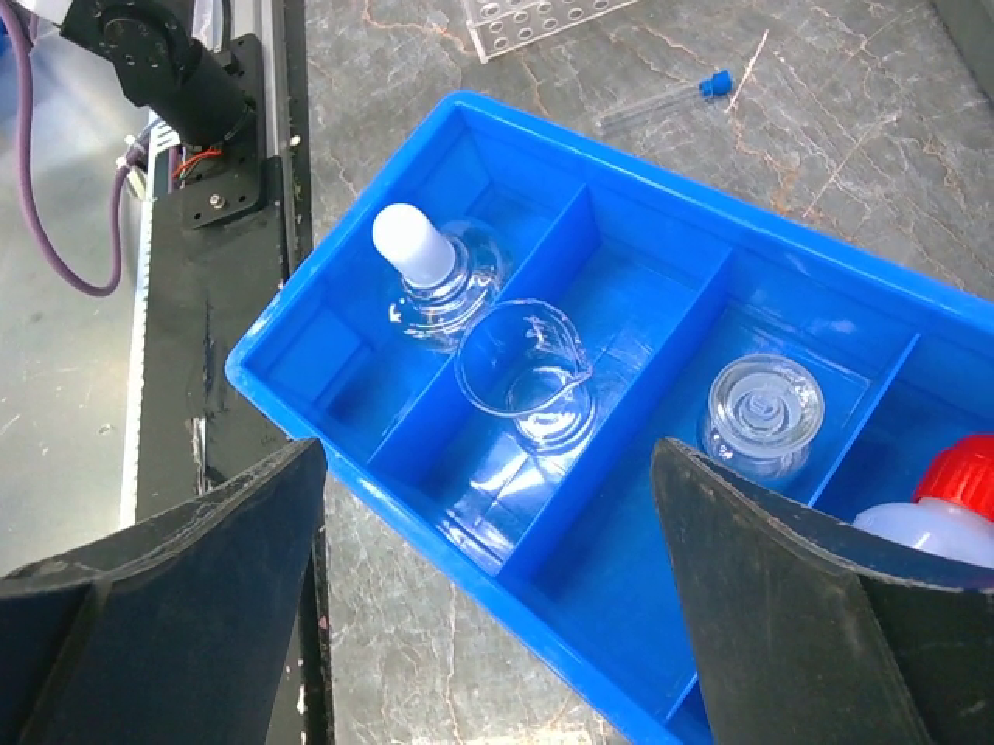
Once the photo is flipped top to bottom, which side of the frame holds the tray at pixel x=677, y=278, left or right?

right

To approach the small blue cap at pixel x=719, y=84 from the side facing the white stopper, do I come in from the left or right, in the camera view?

left

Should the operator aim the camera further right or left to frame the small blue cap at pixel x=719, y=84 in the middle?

right

